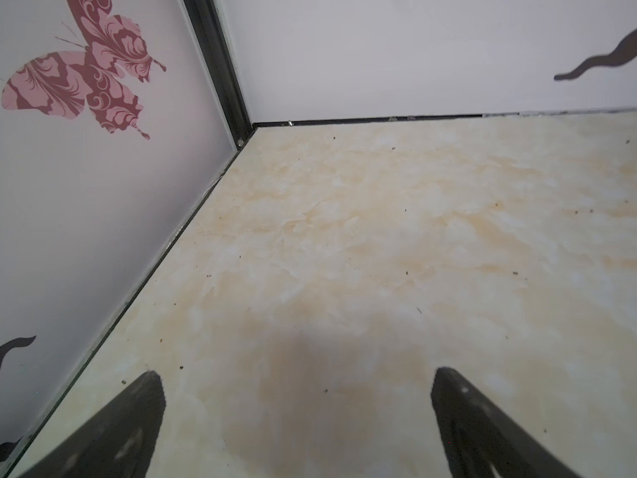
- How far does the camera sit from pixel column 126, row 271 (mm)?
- Approximately 330 mm.
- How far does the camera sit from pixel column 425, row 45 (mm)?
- Approximately 388 mm.
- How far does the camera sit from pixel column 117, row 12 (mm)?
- Approximately 293 mm.
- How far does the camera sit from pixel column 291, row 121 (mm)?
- Approximately 504 mm.
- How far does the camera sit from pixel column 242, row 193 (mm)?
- Approximately 362 mm.
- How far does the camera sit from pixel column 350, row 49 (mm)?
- Approximately 412 mm.
